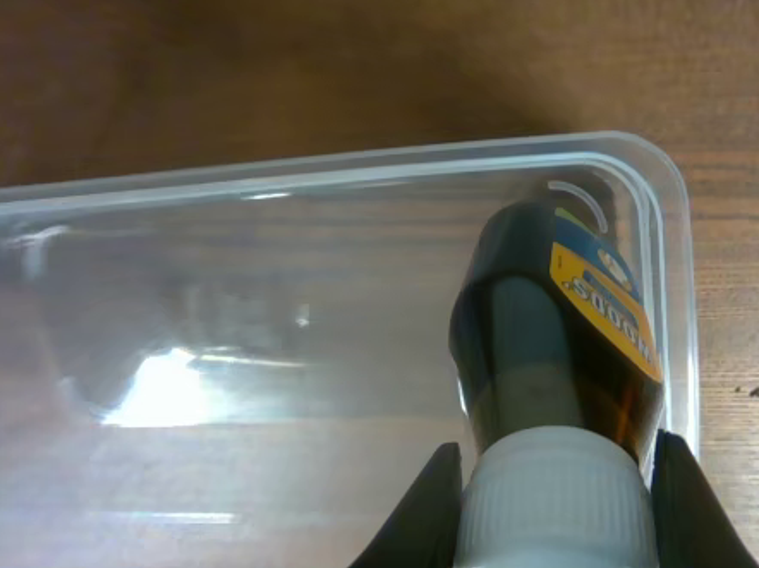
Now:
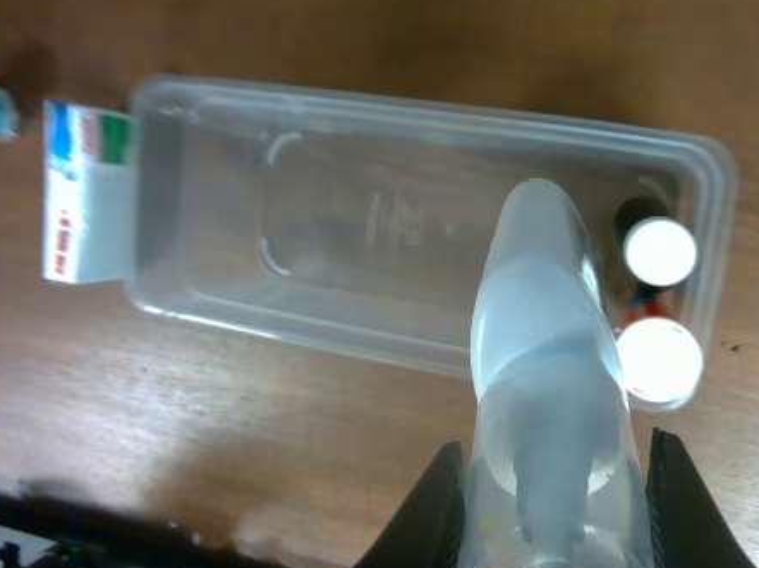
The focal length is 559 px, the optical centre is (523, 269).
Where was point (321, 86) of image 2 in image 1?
[66, 147]
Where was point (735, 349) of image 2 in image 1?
[757, 392]
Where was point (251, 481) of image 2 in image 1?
out of view
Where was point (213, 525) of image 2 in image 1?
out of view
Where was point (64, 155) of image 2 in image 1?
out of view
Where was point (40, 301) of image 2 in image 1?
out of view
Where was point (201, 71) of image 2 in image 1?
out of view
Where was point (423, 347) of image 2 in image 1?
[323, 476]
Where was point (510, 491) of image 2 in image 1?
moved
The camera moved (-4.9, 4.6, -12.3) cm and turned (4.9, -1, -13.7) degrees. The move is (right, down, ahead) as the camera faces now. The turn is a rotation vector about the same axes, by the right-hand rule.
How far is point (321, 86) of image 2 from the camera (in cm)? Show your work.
Same point in image 1: (66, 147)
Lens distortion: small
With the camera's turn undone = (66, 147) rotated by (-4.9, 1, 13.7) degrees = (127, 98)
Parallax in x = 127 − 321 = -194 px
Pixels from centre = 127 − 523 = -396 px
Depth = (focal length × move right − pixels from centre × move ahead) ÷ parallax = (559 × (-4.9) − (-396) × (-12.3)) ÷ (-194) = (-2739.1 − 4870.8) ÷ (-194) = -7609.9 ÷ (-194) = 39.2 cm
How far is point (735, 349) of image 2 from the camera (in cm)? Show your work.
Same point in image 1: (757, 392)
Lens distortion: small
With the camera's turn undone = (757, 392) rotated by (-4.9, 1, 13.7) degrees = (732, 499)
Parallax in y = 499 − 349 = 150 px
Pixels from centre = 499 − 269 = 230 px
Depth = (focal length × move down − pixels from centre × move ahead) ÷ parallax = (559 × 4.6 − 230 × (-12.3)) ÷ 150 = (2571.4 − (-2829)) ÷ 150 = 5400.4 ÷ 150 = 36.0 cm
